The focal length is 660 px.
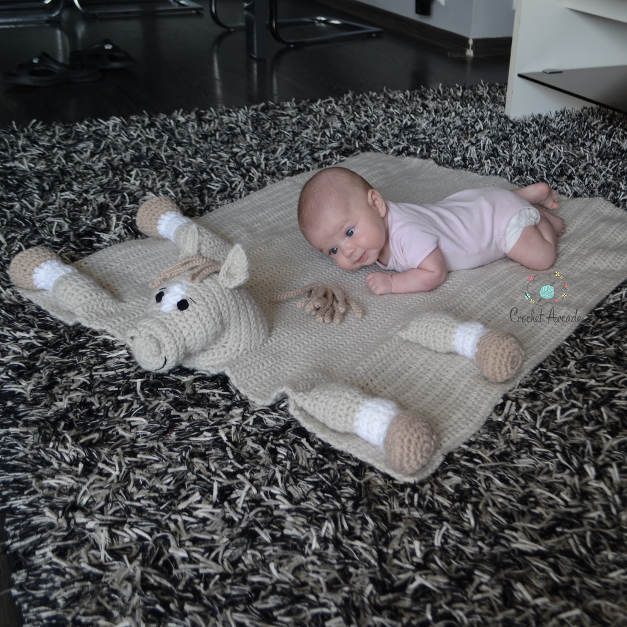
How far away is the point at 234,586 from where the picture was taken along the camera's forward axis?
0.67m

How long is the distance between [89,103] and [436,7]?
1704 millimetres

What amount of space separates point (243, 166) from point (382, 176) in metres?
0.37

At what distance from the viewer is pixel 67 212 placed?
1.45 m

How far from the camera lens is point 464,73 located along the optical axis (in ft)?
8.58

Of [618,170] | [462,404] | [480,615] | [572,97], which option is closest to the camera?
[480,615]

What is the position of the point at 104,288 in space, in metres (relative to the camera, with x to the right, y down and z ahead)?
(-0.37, -0.05, 1.16)

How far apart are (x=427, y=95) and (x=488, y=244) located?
121 cm

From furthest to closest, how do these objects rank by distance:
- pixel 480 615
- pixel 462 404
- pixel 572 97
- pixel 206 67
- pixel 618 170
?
pixel 206 67 > pixel 572 97 > pixel 618 170 > pixel 462 404 > pixel 480 615

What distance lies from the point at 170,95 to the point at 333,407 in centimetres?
187

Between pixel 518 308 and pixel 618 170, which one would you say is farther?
pixel 618 170

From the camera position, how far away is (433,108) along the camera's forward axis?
6.88 feet

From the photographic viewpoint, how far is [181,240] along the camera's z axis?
121 centimetres

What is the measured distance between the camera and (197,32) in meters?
3.35

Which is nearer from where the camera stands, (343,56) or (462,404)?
(462,404)

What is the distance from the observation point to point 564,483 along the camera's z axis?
30.2 inches

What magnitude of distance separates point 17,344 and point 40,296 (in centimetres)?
12

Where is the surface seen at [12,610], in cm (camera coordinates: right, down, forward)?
(-31, 31, 68)

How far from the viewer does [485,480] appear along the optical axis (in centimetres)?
78

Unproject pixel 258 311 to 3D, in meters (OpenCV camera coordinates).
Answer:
(-0.09, 0.00, 1.03)

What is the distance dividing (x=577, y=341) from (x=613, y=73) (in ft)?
4.45

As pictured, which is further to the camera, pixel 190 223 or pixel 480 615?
pixel 190 223

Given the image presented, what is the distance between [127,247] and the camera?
1.28m
